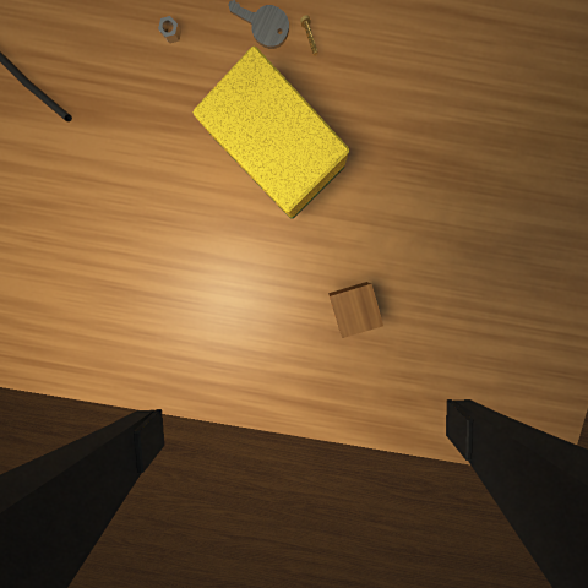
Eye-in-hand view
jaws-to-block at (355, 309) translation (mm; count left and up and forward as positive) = (-37, 23, 114)
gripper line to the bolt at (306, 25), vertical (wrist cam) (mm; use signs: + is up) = 233
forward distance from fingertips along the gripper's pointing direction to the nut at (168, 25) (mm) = 138
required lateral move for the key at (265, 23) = left
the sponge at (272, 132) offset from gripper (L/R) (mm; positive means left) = 23
